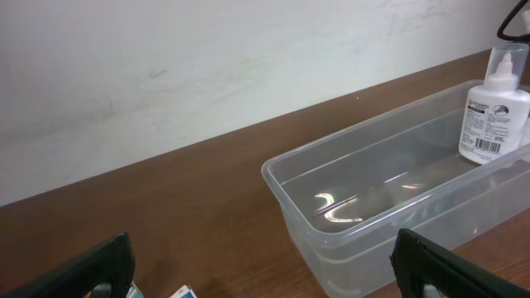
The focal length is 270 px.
In the left-right direction, how far is the white cap near (501, 81) from the fingers in millimetres? A rough figure will do. Return JSON. Count right as positive. Answer: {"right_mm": 266}
Along the approach vector, what's the offset from the TCP to the white cap near (501, 81) in millimetres? A rough figure will do. Return JSON. Answer: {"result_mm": 234}
